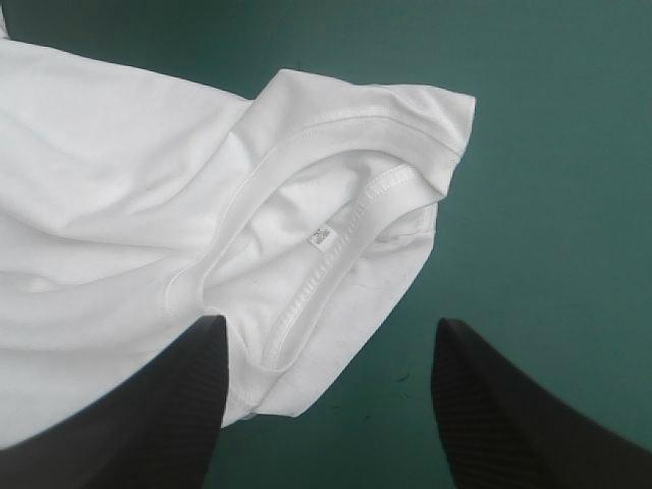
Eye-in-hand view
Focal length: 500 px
[INFO] the spot at (108, 159) depth estimate: 12.2in.
[INFO] the small sewn label at (319, 237) camera depth: 11.9in.
[INFO] Euclidean the small sewn label at (319, 237)–the spot at (518, 230): 4.7in.
[INFO] distance camera to the spot at (137, 376): 3.5in.
